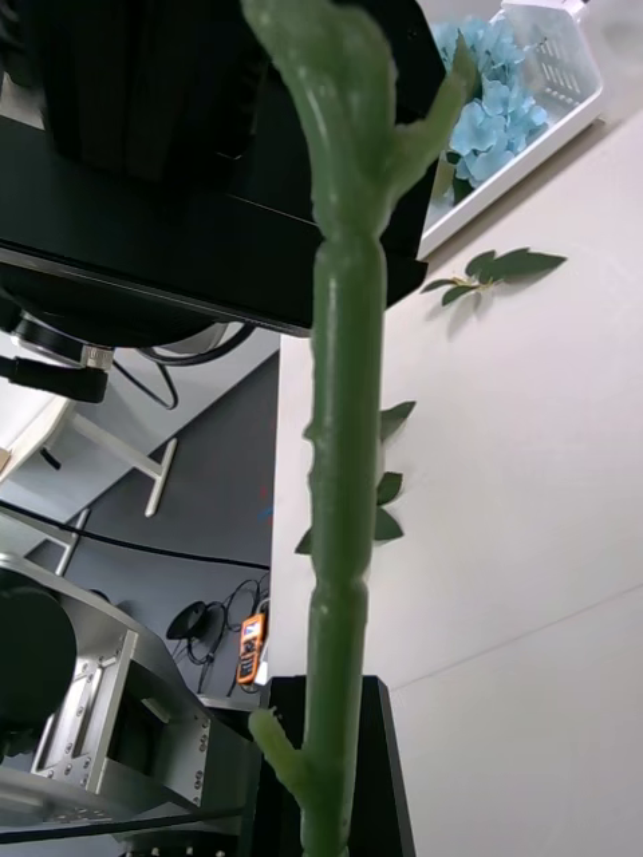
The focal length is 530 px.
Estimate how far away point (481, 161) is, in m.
0.650
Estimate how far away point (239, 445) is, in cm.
267.9
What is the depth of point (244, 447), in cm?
261.9
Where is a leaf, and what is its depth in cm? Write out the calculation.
Location: (389, 486)
Edge pixels: (380, 505), (396, 472)
Span in the image = √((396 − 380)² + (505 − 472)²) = 37 px
Physical span ≈ 3.5 cm
Distance = focal length × physical span / span in the image = 530 × 3.5 / 37 = 50.1 cm
